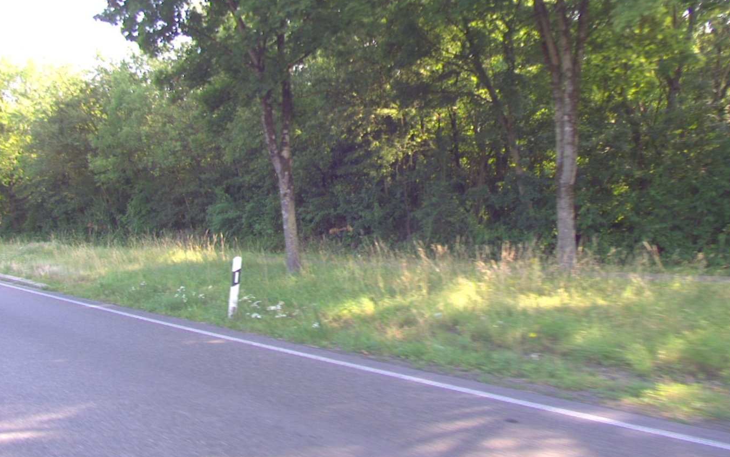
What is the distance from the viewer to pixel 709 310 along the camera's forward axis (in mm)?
8010

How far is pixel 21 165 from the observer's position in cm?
3370

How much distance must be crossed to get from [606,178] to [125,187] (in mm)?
28170

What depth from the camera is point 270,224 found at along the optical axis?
24.2 m

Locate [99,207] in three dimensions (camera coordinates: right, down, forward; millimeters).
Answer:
(-16746, -1294, 33619)

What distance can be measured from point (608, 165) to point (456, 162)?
6837 millimetres

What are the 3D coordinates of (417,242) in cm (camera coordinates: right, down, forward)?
(188, 48, 1963)

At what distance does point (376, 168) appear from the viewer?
69.1 ft

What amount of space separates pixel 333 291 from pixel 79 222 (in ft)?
102

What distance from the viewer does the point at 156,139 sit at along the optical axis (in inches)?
1176

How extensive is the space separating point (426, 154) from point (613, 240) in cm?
736

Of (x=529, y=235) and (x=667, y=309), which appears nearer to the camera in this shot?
(x=667, y=309)

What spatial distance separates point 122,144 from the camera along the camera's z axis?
2731 cm

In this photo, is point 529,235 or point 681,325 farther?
point 529,235

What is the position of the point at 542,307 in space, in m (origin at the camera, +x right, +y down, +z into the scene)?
(2.58, 1.12, 8.01)

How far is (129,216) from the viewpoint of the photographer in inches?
1264

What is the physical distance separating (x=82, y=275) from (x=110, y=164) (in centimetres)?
1440

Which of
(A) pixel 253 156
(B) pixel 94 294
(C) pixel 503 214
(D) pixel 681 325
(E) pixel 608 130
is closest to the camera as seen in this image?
(D) pixel 681 325

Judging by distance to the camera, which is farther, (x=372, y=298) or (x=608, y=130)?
(x=608, y=130)

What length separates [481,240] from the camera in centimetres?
1794

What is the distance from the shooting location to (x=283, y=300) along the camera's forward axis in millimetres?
9743

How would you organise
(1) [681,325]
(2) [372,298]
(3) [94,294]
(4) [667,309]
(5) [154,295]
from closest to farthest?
(1) [681,325] < (4) [667,309] < (2) [372,298] < (5) [154,295] < (3) [94,294]

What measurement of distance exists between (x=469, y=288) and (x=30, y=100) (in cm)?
3576
